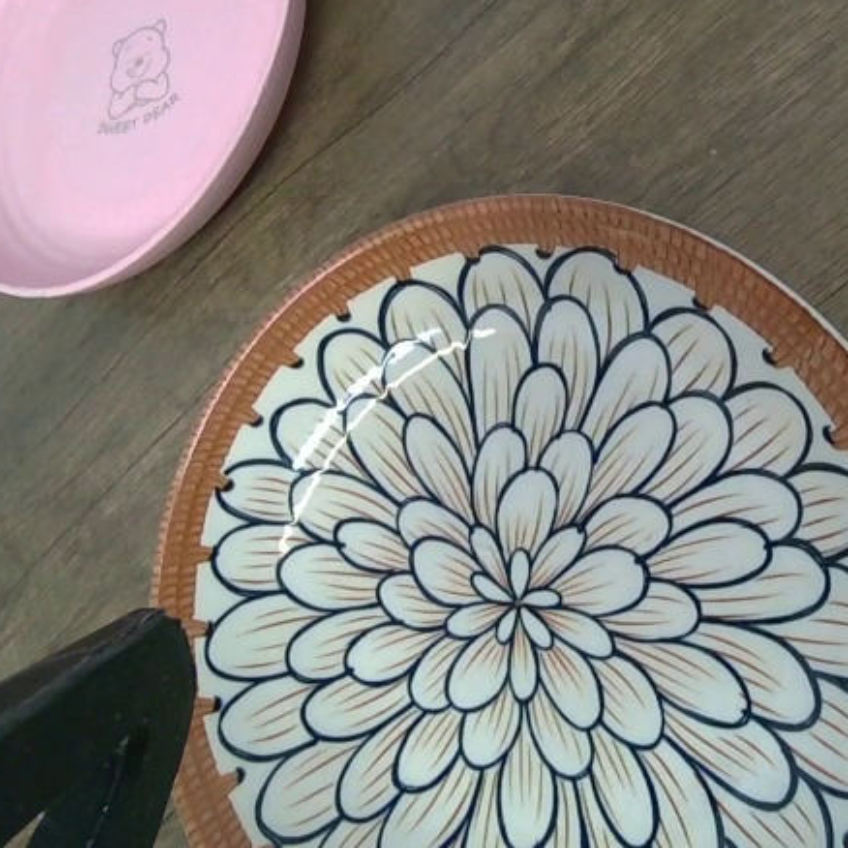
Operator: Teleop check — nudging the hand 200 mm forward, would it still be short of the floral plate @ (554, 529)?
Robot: Nope
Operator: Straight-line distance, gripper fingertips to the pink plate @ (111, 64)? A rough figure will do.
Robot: Around 320 mm
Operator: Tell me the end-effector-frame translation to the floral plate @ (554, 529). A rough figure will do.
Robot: Right 5 mm, down 49 mm, forward 94 mm
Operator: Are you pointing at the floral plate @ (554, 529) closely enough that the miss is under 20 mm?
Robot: Nope
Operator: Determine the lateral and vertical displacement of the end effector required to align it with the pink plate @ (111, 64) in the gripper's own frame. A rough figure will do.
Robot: Left 176 mm, up 60 mm
